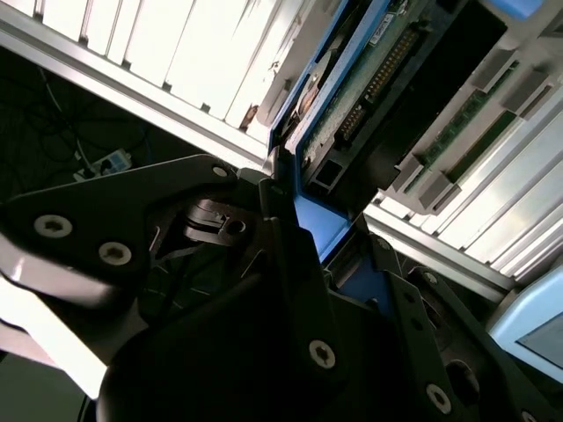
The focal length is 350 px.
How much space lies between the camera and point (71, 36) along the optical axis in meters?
0.304

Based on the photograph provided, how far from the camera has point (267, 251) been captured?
90 mm

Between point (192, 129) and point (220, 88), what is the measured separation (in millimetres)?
50

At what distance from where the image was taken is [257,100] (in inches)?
12.93

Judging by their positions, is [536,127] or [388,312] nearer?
[388,312]

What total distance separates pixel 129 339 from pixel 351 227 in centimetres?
9.2

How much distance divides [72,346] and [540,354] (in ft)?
1.752

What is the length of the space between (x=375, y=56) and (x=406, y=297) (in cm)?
8.0

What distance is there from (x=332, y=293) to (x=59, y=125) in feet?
4.657

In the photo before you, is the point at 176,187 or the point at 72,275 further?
the point at 176,187

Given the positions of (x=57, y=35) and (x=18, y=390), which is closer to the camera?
(x=57, y=35)

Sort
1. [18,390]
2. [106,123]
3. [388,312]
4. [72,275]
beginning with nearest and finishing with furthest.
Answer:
[72,275]
[388,312]
[106,123]
[18,390]

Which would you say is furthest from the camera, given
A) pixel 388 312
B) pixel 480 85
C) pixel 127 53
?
pixel 127 53

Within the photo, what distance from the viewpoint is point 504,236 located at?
0.383 meters

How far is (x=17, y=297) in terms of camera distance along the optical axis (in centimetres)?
6.6

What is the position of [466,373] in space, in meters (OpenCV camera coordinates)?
(0.050, 0.044, 0.093)

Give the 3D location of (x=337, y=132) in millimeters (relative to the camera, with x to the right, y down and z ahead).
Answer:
(20, -28, 125)

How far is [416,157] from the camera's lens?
0.326 m

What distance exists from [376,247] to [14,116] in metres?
1.498

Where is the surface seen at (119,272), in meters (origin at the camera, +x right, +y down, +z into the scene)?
(-0.030, 0.012, 0.065)

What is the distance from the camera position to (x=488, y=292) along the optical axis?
42.2cm

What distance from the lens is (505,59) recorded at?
27.1cm

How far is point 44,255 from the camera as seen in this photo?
0.200 feet
